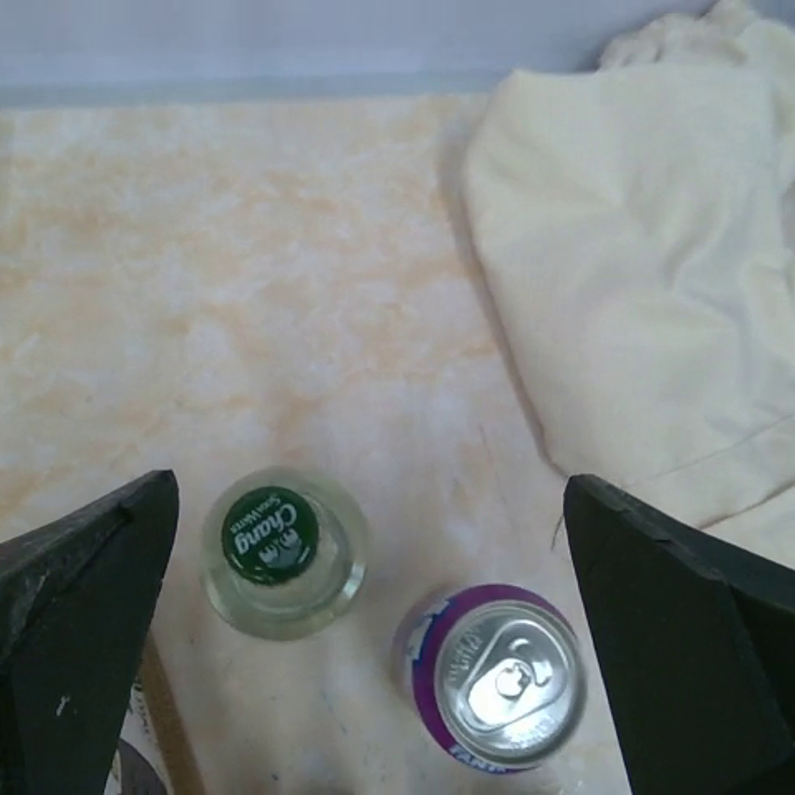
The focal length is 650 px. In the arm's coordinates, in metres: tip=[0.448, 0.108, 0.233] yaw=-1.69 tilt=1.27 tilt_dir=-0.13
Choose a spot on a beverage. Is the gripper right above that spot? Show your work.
Beverage: pixel (494, 671)
Spot straight below the gripper: (363, 559)
Error right in the picture ≈ 0.046 m
Error up in the picture ≈ -0.038 m
Picture right, in the arm's axes = (cos(yaw), sin(yaw)) = (cos(-1.69), sin(-1.69)) = (-0.119, -0.993)
Picture up, in the arm's axes = (-sin(yaw), cos(yaw)) = (0.993, -0.119)
Move = error right * picture right + error up * picture up = 0.046 * (-0.119, -0.993) + (-0.038) * (0.993, -0.119) = (-0.043, -0.041) m
New position = tip + move = (0.448, 0.108) + (-0.043, -0.041) = (0.405, 0.067) m
Length of the move = sqrt((-0.043)^2 + (-0.041)^2) = 0.059 m
Lined up (within 0.02 m)? 0.059 >= 0.02, so no
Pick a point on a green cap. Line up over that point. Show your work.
Green cap: pixel (269, 534)
Spot straight below the gripper: (363, 559)
Error right in the picture ≈ -0.028 m
Error up in the picture ≈ -0.003 m
Picture right, in the arm's axes = (cos(yaw), sin(yaw)) = (cos(-1.69), sin(-1.69)) = (-0.119, -0.993)
Picture up, in the arm's axes = (-sin(yaw), cos(yaw)) = (0.993, -0.119)
Move = error right * picture right + error up * picture up = -0.028 * (-0.119, -0.993) + (-0.003) * (0.993, -0.119) = (0.000, 0.028) m
New position = tip + move = (0.448, 0.108) + (0.000, 0.028) = (0.448, 0.136) m
Length of the move = sqrt(0.000^2 + 0.028^2) = 0.028 m
Lined up before the move (within 0.02 m)? 0.028 >= 0.02, so no
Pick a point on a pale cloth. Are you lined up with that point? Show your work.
Pale cloth: pixel (684, 356)
Spot straight below the gripper: (363, 559)
Error right in the picture ≈ 0.171 m
Error up in the picture ≈ 0.117 m
Picture right, in the arm's axes = (cos(yaw), sin(yaw)) = (cos(-1.69), sin(-1.69)) = (-0.119, -0.993)
Picture up, in the arm's axes = (-sin(yaw), cos(yaw)) = (0.993, -0.119)
Move = error right * picture right + error up * picture up = 0.171 * (-0.119, -0.993) + 0.117 * (0.993, -0.119) = (0.096, -0.184) m
New position = tip + move = (0.448, 0.108) + (0.096, -0.184) = (0.544, -0.076) m
Length of the move = sqrt(0.096^2 + (-0.184)^2) = 0.208 m
Lined up (within 0.02 m)? 0.208 >= 0.02, so no
